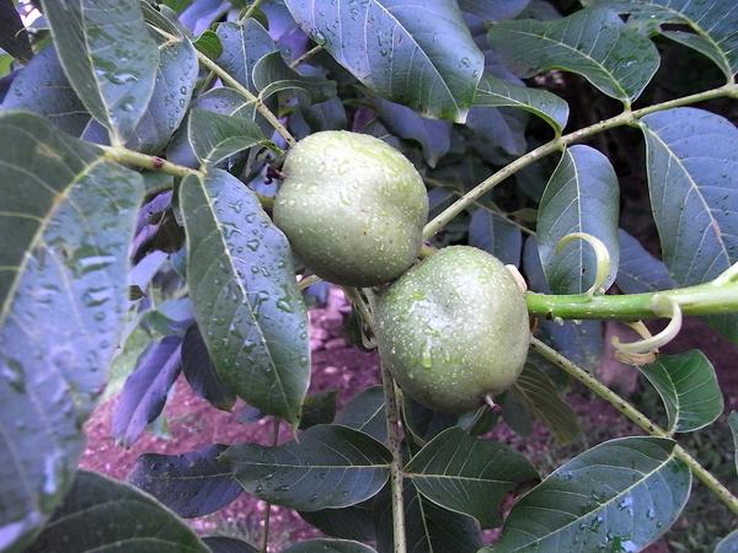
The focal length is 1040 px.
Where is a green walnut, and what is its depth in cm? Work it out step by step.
Location: (454, 329)
Endpoints: (436, 409), (471, 247)
Span in the image = sqrt((471 - 436)^2 + (409 - 247)^2) = 166 px
True span ≈ 4.8 cm
Depth = focal length * true span / span in the image = 1040 * 4.8 / 166 = 30.1 cm
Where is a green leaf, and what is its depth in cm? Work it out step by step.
Location: (246, 295)
Endpoints: (209, 175), (288, 420)
Span in the image = sqrt((288 - 209)^2 + (420 - 175)^2) = 257 px
True span ≈ 6.6 cm
Depth = focal length * true span / span in the image = 1040 * 6.6 / 257 = 26.7 cm
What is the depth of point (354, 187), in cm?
29.8
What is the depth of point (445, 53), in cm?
32.7
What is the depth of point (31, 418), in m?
0.216
